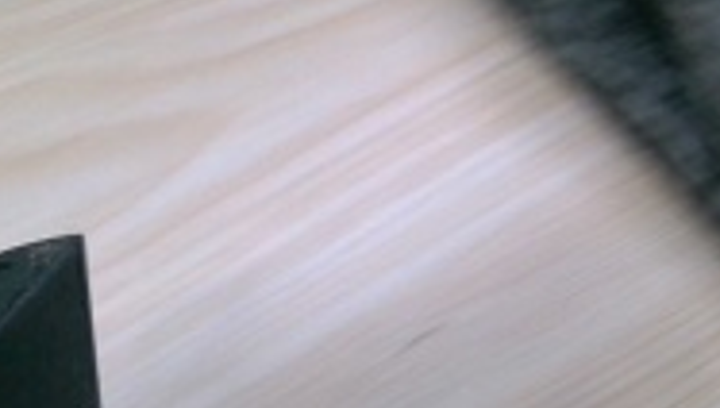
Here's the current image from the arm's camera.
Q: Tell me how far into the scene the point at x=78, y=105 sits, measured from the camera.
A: Approximately 164mm.
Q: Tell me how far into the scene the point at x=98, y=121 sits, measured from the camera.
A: Approximately 162mm.
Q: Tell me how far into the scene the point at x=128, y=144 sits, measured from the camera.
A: Approximately 160mm.
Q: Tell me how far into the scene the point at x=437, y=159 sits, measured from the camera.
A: Approximately 159mm.
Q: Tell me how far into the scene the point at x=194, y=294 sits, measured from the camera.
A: Approximately 142mm.
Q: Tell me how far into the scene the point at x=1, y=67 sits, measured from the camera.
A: Approximately 170mm.
